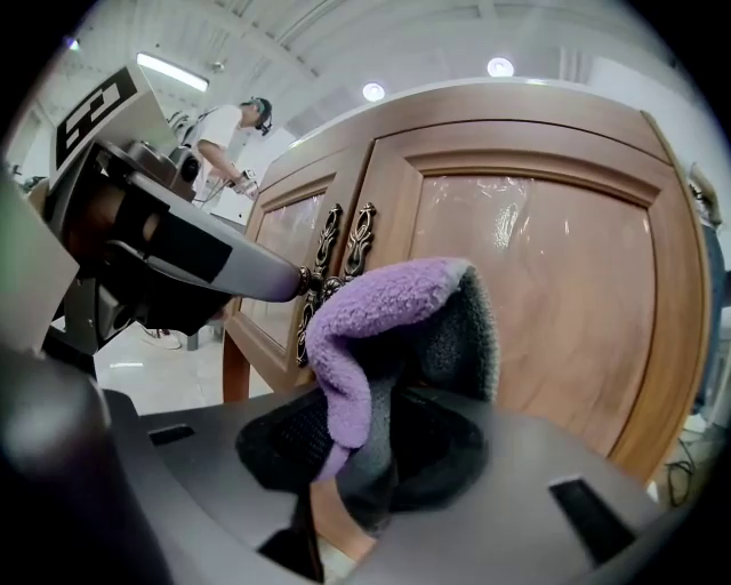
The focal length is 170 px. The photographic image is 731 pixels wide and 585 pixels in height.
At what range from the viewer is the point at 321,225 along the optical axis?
0.151 metres

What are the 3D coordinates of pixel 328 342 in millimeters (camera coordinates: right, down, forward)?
(-16, 20, 71)

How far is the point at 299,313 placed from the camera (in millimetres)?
153

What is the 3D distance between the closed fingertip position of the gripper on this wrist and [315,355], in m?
0.046

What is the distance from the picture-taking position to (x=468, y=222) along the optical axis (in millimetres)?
91

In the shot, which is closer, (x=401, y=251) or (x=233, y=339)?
(x=401, y=251)

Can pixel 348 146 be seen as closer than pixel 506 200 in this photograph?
No

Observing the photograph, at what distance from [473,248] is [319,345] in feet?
0.320

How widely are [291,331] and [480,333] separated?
156 mm

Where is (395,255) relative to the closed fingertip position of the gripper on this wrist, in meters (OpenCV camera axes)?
(0.026, -0.079, 0.004)

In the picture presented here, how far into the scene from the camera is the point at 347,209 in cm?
13.4

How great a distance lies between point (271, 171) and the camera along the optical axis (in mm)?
266

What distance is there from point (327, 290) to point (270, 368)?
12.8cm

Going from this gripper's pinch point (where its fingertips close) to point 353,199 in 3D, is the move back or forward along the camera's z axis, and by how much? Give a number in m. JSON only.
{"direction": "forward", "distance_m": 0.027}

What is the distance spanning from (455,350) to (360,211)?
0.113m

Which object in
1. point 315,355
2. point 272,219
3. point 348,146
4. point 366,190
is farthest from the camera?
point 272,219

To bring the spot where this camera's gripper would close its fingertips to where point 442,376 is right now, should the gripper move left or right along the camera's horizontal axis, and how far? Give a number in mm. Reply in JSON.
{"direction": "right", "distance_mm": 49}

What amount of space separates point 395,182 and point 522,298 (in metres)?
0.113

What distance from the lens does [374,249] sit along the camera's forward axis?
0.383 feet

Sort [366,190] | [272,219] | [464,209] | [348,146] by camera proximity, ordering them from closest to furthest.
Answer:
[464,209]
[366,190]
[348,146]
[272,219]

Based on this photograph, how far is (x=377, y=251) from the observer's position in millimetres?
116

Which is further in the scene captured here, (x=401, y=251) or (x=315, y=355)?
(x=401, y=251)

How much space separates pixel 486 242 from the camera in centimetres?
8.5

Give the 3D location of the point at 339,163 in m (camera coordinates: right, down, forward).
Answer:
(-0.027, -0.137, 0.153)

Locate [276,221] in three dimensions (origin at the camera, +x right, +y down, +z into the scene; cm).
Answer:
(-13.1, -10.9, 22.6)

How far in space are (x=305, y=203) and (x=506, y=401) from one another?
0.254 metres

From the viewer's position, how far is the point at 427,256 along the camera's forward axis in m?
0.103
